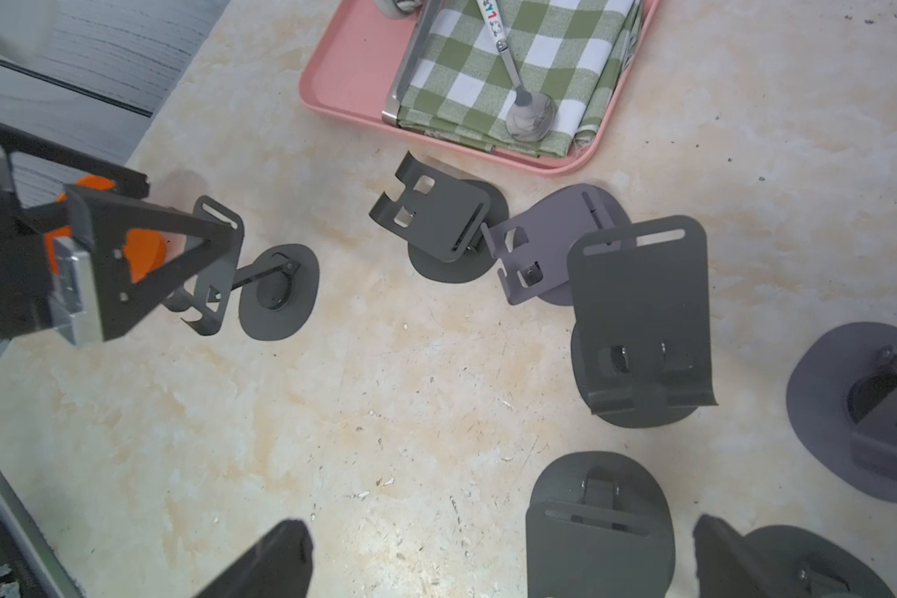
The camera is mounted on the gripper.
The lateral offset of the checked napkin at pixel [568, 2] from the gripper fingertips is five centimetres right.
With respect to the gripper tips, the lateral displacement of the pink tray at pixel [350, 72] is fifteen centimetres left.
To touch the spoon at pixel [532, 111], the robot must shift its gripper two centimetres right, seven centimetres up and twenty-six centimetres forward.
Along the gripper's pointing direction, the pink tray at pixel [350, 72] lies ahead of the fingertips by thirty-eight centimetres.
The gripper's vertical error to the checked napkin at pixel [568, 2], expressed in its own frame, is fourteen centimetres up.
